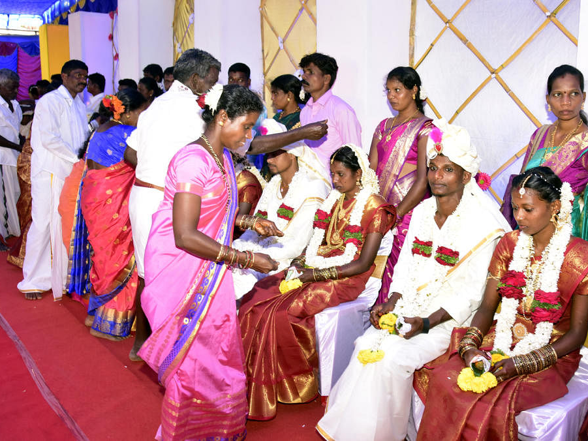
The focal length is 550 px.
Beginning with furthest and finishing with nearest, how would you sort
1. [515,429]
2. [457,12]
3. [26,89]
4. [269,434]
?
1. [26,89]
2. [457,12]
3. [269,434]
4. [515,429]

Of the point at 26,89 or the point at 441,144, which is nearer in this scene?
the point at 441,144

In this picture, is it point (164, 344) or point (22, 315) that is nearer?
point (164, 344)

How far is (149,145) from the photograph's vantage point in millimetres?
3702

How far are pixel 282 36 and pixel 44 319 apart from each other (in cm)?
436

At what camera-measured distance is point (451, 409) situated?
93.3 inches

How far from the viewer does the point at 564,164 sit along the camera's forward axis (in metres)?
3.26

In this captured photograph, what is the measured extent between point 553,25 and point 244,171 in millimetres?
2807

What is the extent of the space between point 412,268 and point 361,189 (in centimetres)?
77

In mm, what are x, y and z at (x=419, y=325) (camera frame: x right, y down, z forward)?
(664, 555, 2875)

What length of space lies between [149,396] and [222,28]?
561 centimetres

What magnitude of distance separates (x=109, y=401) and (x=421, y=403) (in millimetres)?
1999

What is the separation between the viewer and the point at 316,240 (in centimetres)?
388

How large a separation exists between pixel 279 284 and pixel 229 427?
45.2 inches

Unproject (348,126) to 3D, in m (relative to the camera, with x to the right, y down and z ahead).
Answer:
(0.48, -0.82, 4.82)

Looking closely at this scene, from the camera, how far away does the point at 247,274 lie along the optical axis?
3398 millimetres

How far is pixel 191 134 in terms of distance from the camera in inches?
145

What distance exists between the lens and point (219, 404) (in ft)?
8.99

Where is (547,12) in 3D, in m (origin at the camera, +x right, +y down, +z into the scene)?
(2.01, -1.65, 4.26)

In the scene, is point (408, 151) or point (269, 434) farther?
point (408, 151)

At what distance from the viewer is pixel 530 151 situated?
11.6 feet

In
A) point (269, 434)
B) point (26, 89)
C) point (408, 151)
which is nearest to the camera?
point (269, 434)

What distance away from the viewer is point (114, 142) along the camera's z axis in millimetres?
4765
